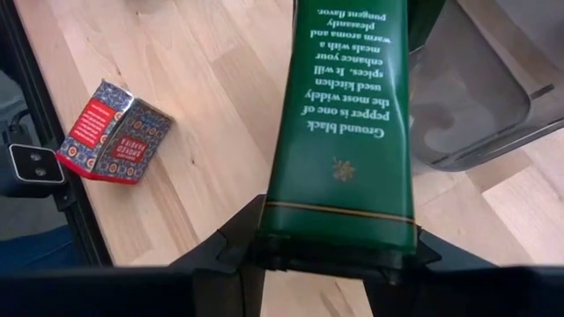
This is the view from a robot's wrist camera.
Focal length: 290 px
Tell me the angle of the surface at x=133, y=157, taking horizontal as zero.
90 degrees

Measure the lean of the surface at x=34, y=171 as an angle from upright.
9 degrees

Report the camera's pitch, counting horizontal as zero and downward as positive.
75 degrees

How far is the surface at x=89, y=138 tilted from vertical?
86 degrees

